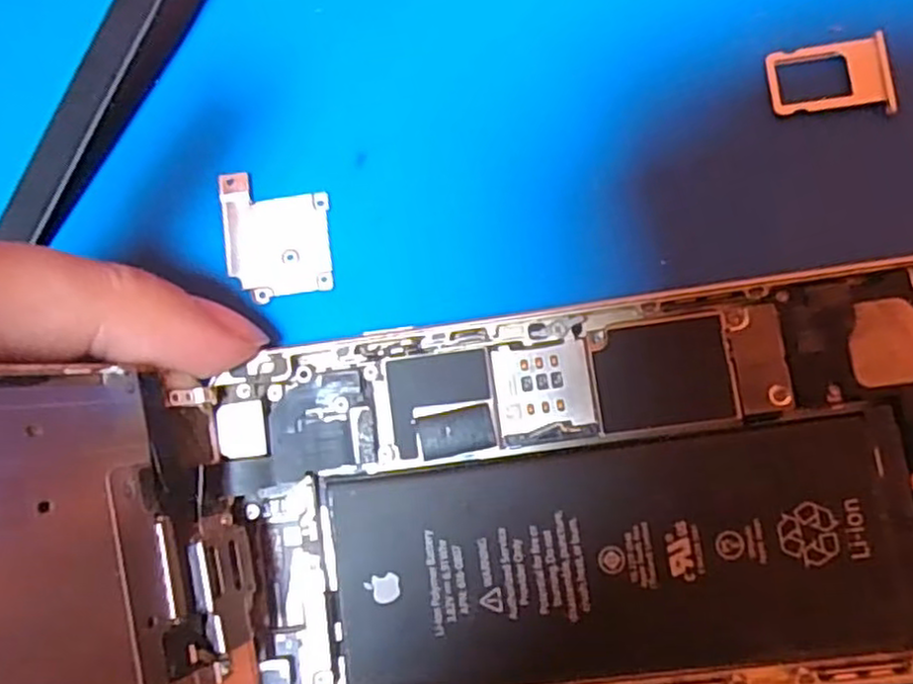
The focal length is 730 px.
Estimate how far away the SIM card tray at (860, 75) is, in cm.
12.8
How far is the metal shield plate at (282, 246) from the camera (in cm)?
13.5
